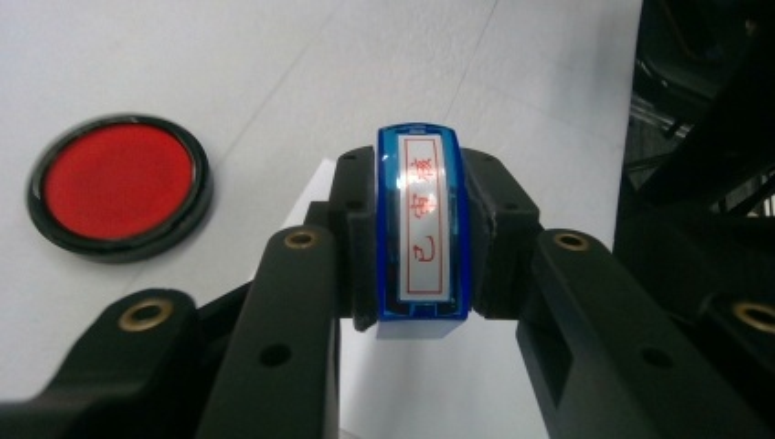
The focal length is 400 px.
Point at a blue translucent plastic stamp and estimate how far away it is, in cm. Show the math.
Pixel: (423, 271)
Endpoints: (423, 125), (423, 319)
Span in the image = 319 - 125 = 194 px
Physical span ≈ 4.8 cm
Depth = focal length · physical span / span in the image = 400 · 4.8 / 194 = 9.9 cm
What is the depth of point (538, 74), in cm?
25.6
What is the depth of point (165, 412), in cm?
5.3
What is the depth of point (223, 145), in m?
0.195
